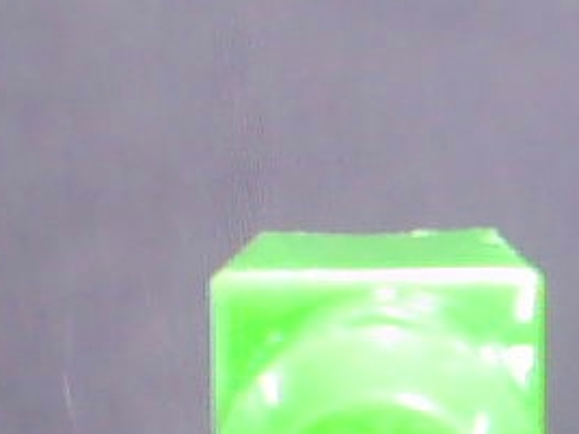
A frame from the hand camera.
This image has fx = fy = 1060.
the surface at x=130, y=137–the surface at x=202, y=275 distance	0.123m.
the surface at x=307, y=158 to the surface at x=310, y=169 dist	0.010m.
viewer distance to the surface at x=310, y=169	0.572m.
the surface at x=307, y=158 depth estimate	0.580m.
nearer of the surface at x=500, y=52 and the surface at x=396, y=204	The surface at x=396, y=204.
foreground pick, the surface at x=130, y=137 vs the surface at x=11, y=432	The surface at x=11, y=432.
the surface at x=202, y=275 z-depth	0.517m.
